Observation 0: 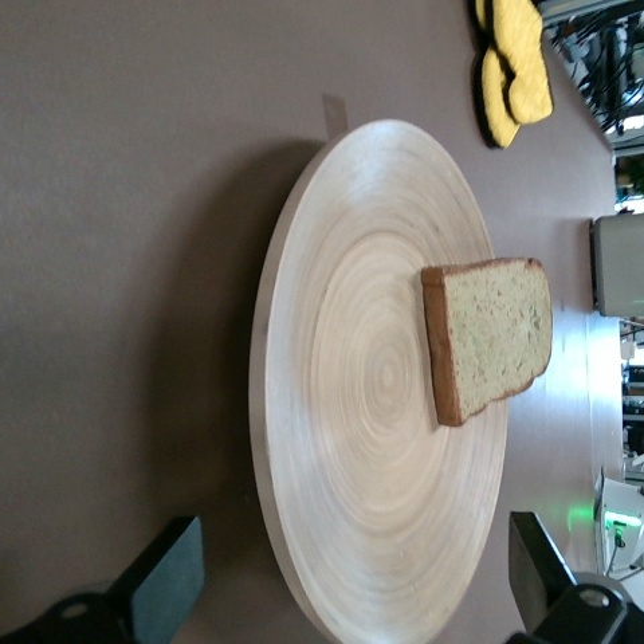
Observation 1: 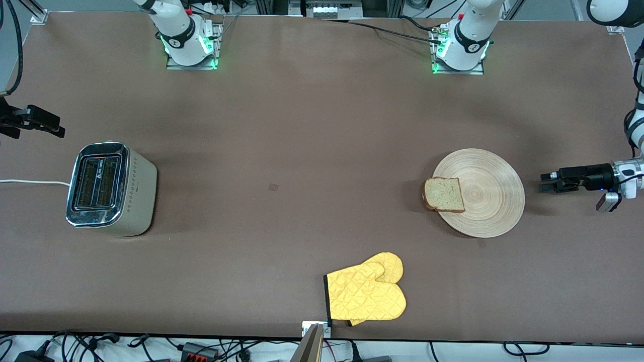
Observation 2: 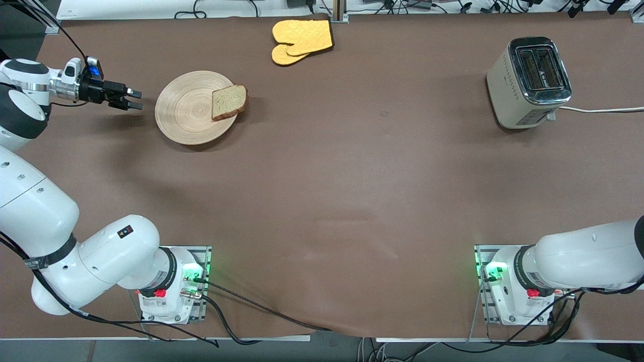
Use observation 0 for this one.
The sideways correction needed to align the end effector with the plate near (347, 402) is 0.014m to the left.
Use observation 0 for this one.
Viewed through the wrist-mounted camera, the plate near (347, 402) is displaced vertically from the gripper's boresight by 0.010m up.
